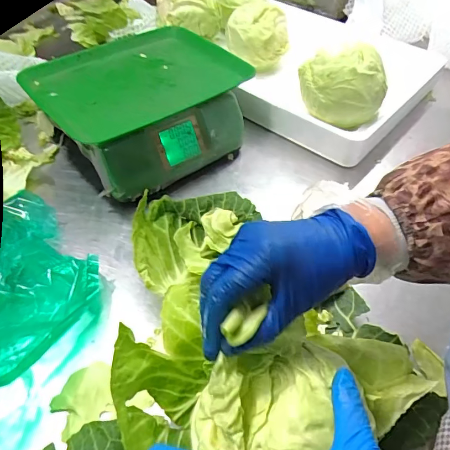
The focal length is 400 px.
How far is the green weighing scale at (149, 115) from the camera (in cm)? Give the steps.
Opposite edges: (58, 129), (253, 66)
Physical span ~ 30.9 cm
Span in pixels = sqrt((253 - 58)**2 + (129 - 66)**2) = 205 px
Depth = focal length * physical span / span in pixels = 400 * 30.9 / 205 = 60.3 cm
